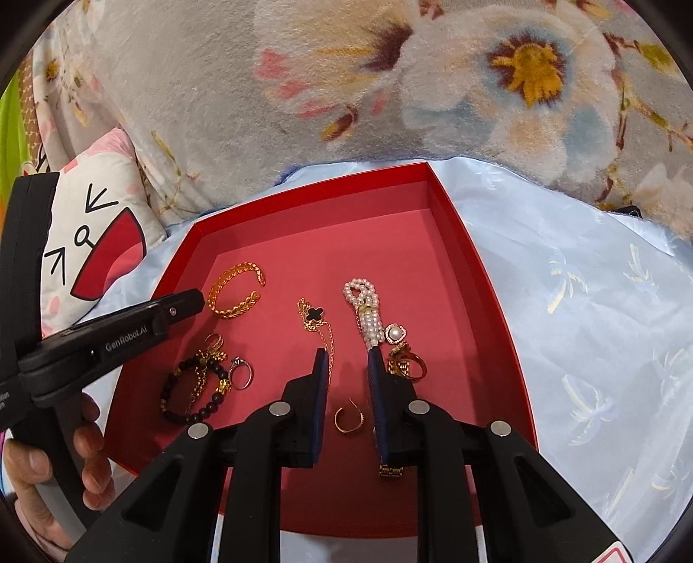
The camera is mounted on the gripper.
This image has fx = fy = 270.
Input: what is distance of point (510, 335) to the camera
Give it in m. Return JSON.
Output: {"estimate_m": 0.097}
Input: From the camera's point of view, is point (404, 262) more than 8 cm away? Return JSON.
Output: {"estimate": true}
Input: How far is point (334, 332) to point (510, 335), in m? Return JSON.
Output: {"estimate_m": 0.115}
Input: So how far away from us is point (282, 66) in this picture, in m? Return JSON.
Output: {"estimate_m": 0.191}
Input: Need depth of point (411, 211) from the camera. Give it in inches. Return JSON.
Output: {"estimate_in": 9.5}
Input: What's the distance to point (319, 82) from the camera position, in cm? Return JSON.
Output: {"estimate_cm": 20.2}
